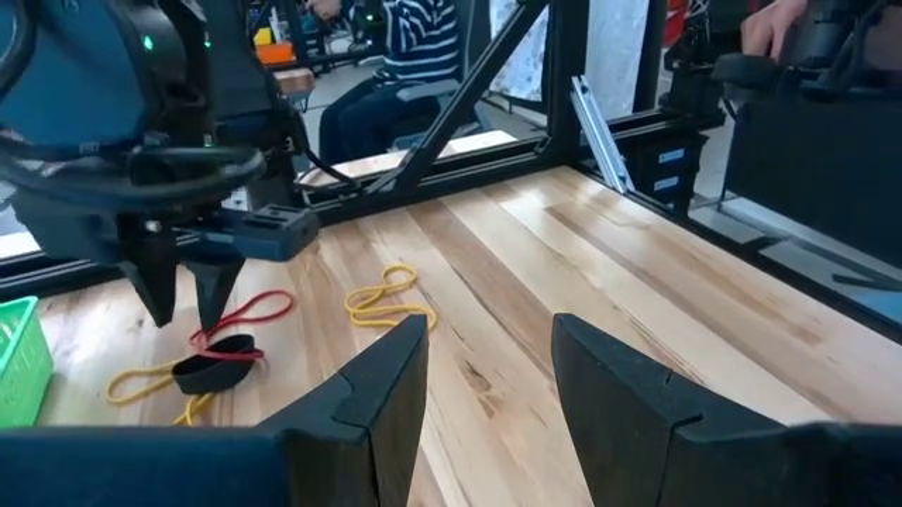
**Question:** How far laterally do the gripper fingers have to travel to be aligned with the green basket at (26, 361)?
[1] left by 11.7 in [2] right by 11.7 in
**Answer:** 1

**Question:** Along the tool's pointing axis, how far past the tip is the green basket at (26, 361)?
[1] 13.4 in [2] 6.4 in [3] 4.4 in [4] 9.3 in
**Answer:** 2

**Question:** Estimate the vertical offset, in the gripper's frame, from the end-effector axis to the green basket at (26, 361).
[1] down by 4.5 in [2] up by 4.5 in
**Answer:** 1

